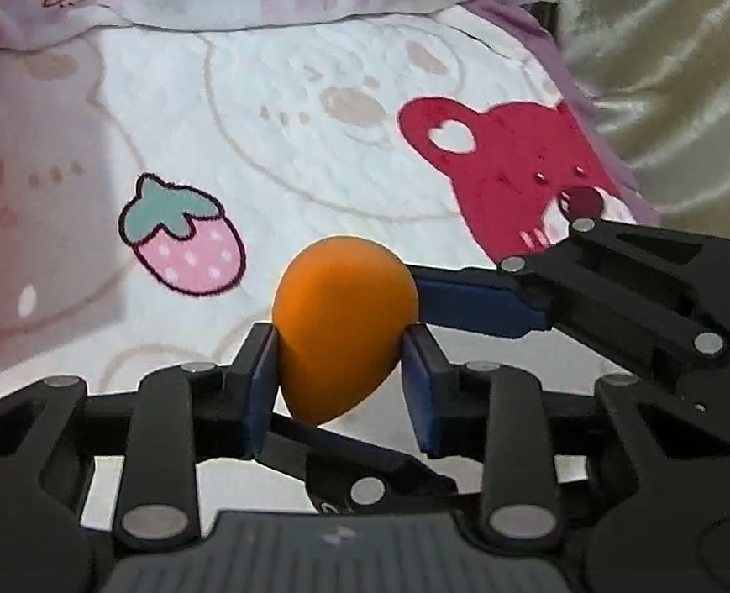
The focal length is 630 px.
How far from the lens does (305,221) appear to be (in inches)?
14.92

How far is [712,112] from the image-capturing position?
2.226 feet

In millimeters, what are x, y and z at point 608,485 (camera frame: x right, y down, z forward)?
(35, 28, 83)

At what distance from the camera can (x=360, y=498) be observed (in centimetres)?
13.0

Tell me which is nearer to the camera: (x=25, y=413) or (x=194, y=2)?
(x=25, y=413)

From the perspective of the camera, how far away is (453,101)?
0.478m

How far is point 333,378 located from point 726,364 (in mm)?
96

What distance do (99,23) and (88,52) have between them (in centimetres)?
2.4

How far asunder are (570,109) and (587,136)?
2.9 cm

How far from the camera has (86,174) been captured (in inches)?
13.13

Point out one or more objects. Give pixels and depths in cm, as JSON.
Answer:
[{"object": "white cartoon-print bedspread", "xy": [312, 113], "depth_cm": 41.7}]

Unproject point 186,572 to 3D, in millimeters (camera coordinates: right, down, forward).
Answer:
(-17, 28, 57)

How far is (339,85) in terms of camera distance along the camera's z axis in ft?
1.436

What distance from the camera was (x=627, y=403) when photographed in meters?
0.091

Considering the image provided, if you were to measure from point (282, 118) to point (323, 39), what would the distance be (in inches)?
3.56

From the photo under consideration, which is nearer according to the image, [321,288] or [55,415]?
[55,415]

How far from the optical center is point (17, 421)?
85 mm

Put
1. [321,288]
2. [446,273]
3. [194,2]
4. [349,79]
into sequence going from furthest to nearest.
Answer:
1. [349,79]
2. [194,2]
3. [446,273]
4. [321,288]
